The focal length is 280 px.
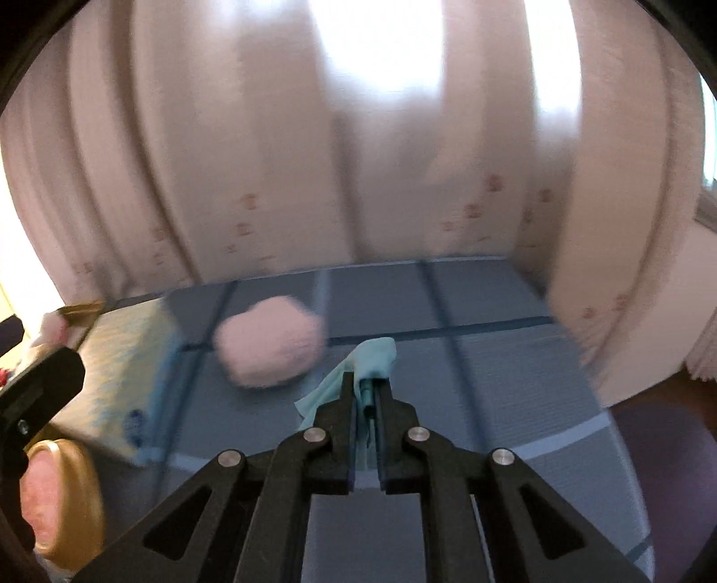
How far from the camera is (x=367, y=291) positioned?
24.2cm

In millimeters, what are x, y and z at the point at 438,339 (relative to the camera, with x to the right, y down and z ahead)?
(54, 22, 193)

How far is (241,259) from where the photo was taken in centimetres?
28.2

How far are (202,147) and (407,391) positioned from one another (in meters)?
0.263

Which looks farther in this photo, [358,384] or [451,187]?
[451,187]

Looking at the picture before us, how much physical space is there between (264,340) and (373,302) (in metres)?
0.100

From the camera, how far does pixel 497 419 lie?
13.9 centimetres

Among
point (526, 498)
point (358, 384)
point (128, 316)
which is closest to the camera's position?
point (526, 498)

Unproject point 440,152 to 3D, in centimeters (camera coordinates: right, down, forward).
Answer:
(6.9, -13.8, 21.0)

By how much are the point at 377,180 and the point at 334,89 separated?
9.4 cm

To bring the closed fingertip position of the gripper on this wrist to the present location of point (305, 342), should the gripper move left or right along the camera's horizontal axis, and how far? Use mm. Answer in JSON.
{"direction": "left", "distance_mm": 37}

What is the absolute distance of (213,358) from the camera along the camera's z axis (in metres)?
0.192

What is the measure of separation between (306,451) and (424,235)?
24.7cm

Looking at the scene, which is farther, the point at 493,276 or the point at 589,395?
the point at 493,276

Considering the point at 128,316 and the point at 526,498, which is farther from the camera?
the point at 128,316

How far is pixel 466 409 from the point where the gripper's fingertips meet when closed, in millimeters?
67

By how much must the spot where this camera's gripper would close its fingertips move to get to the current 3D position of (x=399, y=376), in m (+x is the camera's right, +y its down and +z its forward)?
(0.022, 0.007, 0.042)

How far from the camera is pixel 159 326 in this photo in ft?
0.588

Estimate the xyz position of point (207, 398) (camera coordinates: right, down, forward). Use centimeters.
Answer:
(-10.8, 6.3, 16.3)

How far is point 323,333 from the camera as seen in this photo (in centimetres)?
20.6

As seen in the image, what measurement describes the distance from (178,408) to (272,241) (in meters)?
0.183

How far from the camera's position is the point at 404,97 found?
6.95 inches

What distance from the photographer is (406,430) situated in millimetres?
80

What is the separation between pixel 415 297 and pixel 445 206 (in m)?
0.098

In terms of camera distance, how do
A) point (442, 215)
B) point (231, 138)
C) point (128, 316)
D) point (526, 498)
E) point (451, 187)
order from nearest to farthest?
point (526, 498), point (128, 316), point (231, 138), point (451, 187), point (442, 215)

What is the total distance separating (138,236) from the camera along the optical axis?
0.767 ft

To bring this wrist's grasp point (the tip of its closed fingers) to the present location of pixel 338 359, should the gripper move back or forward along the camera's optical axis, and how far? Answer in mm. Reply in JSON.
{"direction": "forward", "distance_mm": 57}
